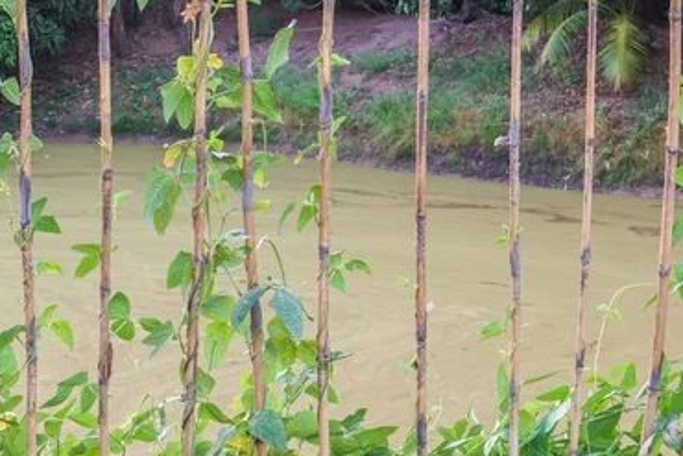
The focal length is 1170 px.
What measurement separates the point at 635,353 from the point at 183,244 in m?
2.93

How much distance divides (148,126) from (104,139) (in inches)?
429

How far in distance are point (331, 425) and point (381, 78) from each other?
10.3m

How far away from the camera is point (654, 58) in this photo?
10.5 metres

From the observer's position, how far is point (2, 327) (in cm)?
477

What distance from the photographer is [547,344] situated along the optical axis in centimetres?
464

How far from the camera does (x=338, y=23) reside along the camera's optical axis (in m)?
14.4

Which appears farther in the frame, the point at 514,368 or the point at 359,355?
the point at 359,355

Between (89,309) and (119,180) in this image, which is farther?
(119,180)

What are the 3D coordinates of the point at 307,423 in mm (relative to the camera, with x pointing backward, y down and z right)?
(-1709, 286, -50)

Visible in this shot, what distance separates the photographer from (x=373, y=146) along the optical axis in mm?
10602

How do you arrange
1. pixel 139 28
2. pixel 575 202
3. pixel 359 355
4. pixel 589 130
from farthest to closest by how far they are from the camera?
pixel 139 28 > pixel 575 202 > pixel 359 355 > pixel 589 130

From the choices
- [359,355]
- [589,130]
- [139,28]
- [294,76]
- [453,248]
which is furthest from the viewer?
[139,28]

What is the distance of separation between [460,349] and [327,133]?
3.03 meters

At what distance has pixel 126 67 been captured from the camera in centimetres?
1384

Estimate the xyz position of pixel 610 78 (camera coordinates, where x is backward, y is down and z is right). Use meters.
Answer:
(-10.10, -1.27, 2.27)

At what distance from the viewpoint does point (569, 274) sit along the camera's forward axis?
19.4 ft

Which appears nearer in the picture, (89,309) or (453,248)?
(89,309)

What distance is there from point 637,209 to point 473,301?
10.4 ft

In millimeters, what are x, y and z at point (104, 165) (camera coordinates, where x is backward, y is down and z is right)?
(-1592, -86, -325)

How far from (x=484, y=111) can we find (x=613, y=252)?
3826 millimetres

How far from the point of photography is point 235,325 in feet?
5.20

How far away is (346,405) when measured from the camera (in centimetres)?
389
